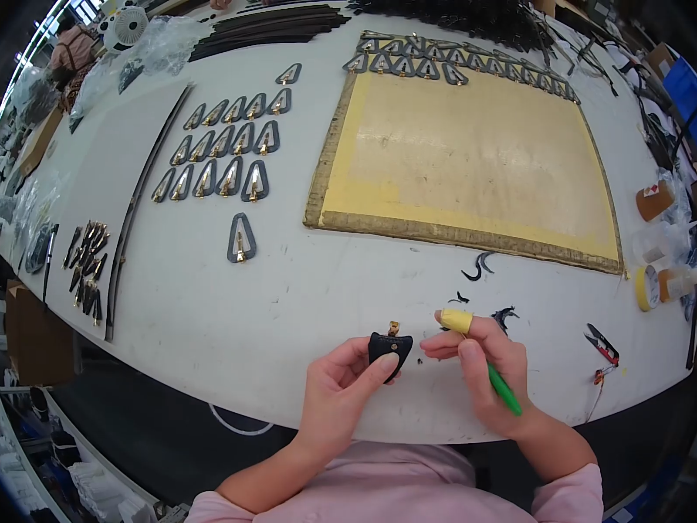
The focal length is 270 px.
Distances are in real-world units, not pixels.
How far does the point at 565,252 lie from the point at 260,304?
411 millimetres

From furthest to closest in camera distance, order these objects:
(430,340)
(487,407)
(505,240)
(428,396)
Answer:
(505,240)
(428,396)
(430,340)
(487,407)

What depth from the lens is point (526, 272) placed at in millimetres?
289

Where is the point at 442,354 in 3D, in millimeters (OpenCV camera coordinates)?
(91, 89, 236)

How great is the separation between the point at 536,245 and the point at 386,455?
35.5 cm

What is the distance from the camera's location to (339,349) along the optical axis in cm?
23.7

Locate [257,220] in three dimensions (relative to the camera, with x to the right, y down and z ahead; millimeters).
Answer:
(-119, -54, 335)

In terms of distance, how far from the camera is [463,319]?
200 mm

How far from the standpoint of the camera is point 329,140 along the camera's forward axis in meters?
0.344

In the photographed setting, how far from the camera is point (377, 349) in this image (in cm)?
23.6

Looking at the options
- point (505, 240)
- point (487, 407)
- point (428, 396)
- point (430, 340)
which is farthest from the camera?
point (505, 240)

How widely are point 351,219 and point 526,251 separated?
0.229 metres

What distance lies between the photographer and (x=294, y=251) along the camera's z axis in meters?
0.321

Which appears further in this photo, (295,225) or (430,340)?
(295,225)

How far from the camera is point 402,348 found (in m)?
0.232

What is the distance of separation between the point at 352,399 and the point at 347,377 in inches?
1.74

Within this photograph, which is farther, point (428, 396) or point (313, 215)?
point (313, 215)

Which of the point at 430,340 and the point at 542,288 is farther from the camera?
the point at 542,288

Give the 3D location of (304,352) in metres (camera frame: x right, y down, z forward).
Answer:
(-0.049, 0.102, 0.287)

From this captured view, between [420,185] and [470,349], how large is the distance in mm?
208

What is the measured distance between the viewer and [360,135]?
342mm

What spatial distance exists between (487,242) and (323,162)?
0.232m

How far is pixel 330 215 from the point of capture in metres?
0.316
